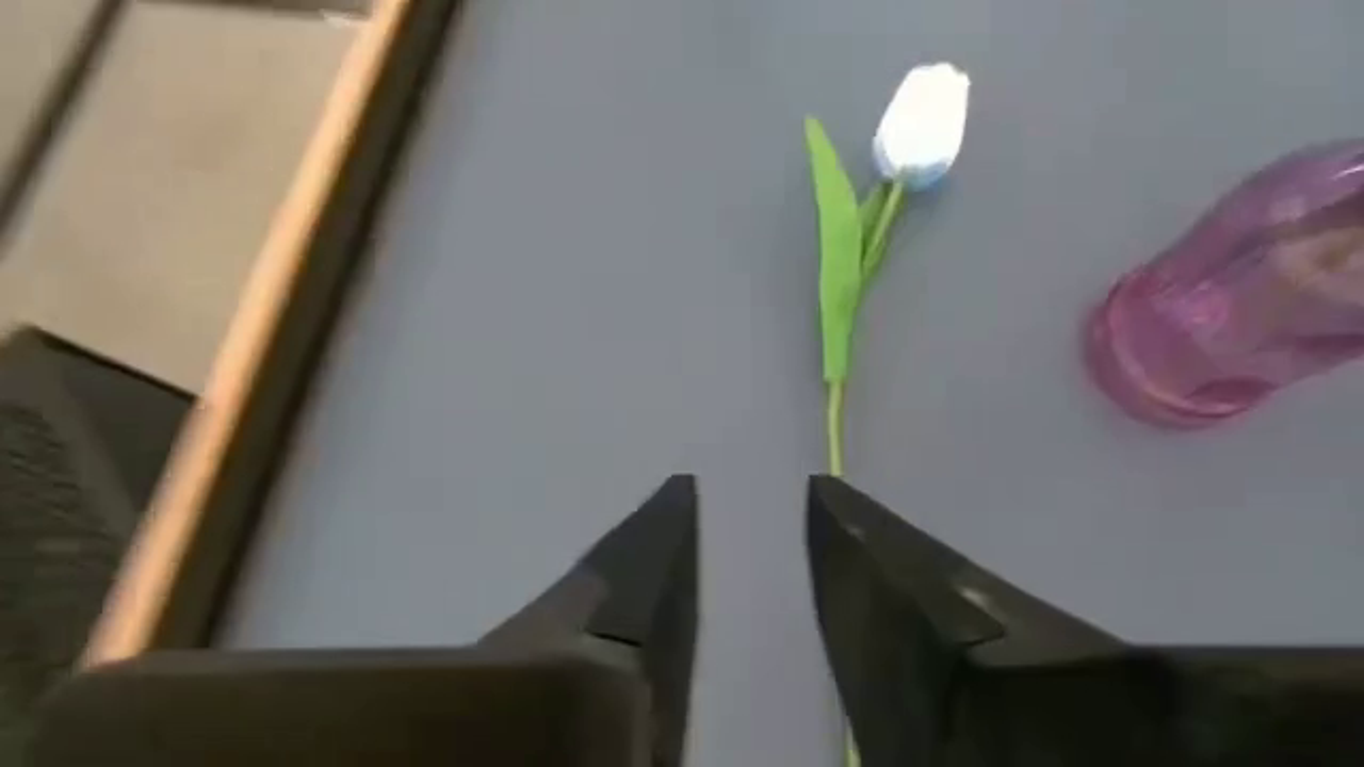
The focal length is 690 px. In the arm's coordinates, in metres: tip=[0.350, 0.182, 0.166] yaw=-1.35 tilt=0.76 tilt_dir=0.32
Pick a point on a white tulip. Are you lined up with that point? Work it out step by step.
White tulip: at (919, 122)
Going straight down, the gripper lands at: (757, 614)
Gap right in the image ≈ 0.080 m
Gap up in the image ≈ 0.205 m
Image right, in the arm's axes = (cos(yaw), sin(yaw)) = (cos(-1.35), sin(-1.35)) = (0.219, -0.976)
Image up, in the arm's axes = (-sin(yaw), cos(yaw)) = (0.976, 0.219)
Move = gap right * image right + gap up * image up = 0.080 * (0.219, -0.976) + 0.205 * (0.976, 0.219) = (0.218, -0.033) m
New position = tip + move = (0.350, 0.182) + (0.218, -0.033) = (0.568, 0.149) m
Length of the move = sqrt(0.218^2 + (-0.033)^2) = 0.220 m
Lined up (within 0.02 m)? 0.220 >= 0.02, so no
